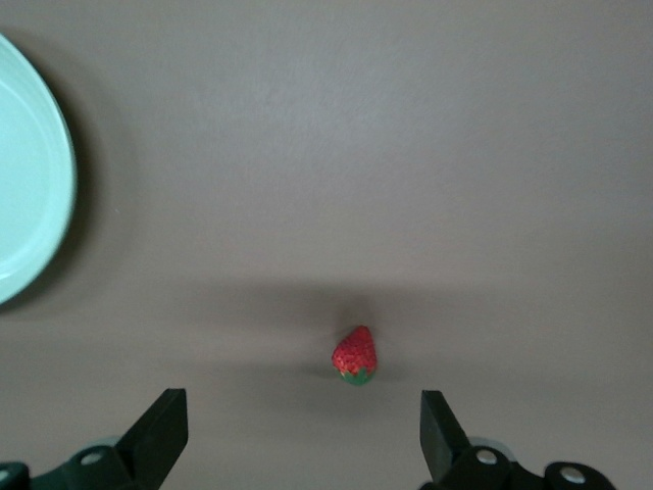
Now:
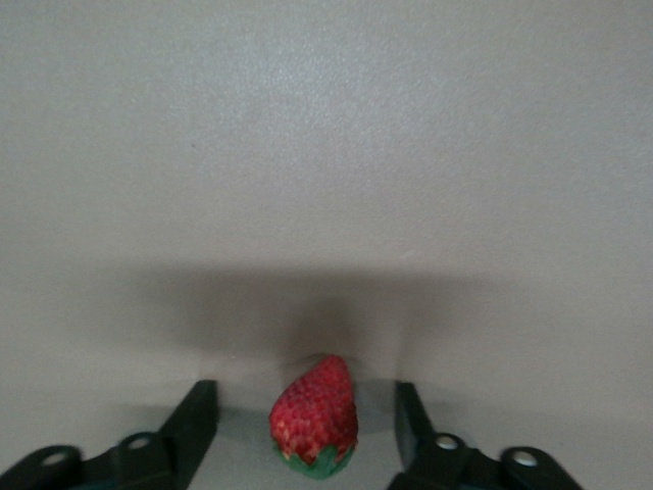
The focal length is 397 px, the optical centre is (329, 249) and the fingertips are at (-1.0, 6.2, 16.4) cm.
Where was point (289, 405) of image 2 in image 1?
[342, 349]
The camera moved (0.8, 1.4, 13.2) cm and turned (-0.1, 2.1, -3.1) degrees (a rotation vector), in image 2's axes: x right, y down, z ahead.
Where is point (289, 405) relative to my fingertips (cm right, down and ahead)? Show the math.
Match in image 1: (342, 349)
Lens distortion: small
With the camera's turn undone = (342, 349) rotated by (0.1, -2.1, 3.1) degrees = (322, 348)
Parallax in y = 348 - 405 = -57 px
Pixels from centre = 348 - 249 = 99 px
Depth = (focal length × move down - pixels from centre × move ahead) / parallax = (397 × 1.4 - 99 × 13.2) / (-57) = (555.8 - 1306.8) / (-57) = -751 / (-57) = 13.2 cm
Right of the camera = (x - centre x) × depth / focal length = (289 - 329) × 13.2 / 397 = -1.3 cm
Down from the camera = (y - centre y) × depth / focal length = (405 - 249) × 13.2 / 397 = 5.2 cm
From the fingertips = (right, down, depth) - fingertips = (-1.3, 5.2, 13.2) - (-1.0, 6.2, 16.4) = (-0.3, -1.0, -3.2) cm
Between the fingers? maybe
